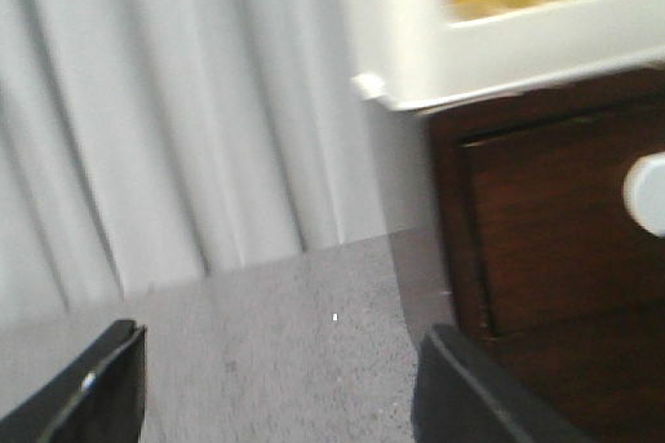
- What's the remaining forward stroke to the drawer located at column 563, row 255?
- 12.0 cm
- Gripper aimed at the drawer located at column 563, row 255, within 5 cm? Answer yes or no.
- no
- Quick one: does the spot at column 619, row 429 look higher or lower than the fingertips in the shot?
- lower
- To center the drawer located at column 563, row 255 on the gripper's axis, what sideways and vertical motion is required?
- right: 10.9 cm / down: 3.9 cm
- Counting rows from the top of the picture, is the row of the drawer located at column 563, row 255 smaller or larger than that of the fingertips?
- smaller
